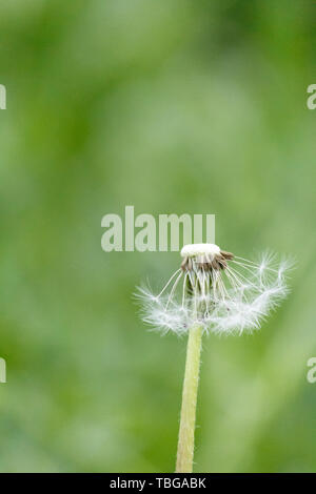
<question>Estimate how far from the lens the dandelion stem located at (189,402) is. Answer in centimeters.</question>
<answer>29.5 centimeters.</answer>
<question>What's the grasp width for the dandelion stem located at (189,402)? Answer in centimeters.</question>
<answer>Just about 0.4 centimeters.</answer>
